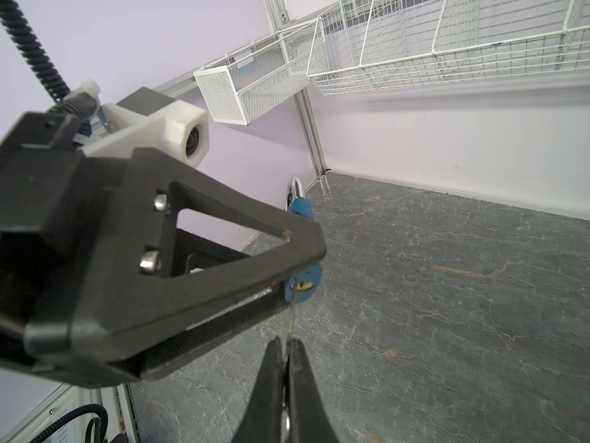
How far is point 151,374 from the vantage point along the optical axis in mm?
102

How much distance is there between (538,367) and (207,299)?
0.42 meters

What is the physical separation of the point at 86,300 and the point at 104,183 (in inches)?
1.59

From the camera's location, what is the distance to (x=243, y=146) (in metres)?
0.66

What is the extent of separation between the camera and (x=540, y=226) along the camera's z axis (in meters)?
0.45

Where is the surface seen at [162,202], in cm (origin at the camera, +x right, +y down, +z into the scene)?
(-4.6, -0.6, 8.3)

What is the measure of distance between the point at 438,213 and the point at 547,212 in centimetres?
16.4

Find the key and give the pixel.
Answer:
(291, 315)

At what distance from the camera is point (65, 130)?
0.241 feet

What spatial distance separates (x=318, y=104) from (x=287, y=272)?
2.383 feet

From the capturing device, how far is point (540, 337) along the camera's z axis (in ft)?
1.11

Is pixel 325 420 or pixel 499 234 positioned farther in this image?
pixel 499 234

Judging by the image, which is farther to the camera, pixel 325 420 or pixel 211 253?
pixel 211 253

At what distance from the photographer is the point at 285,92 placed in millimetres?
520

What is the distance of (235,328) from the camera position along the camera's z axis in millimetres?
118

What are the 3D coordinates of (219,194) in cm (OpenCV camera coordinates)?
(-3.0, -1.0, 9.8)

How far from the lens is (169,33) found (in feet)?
1.57

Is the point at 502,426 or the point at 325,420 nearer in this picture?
the point at 325,420
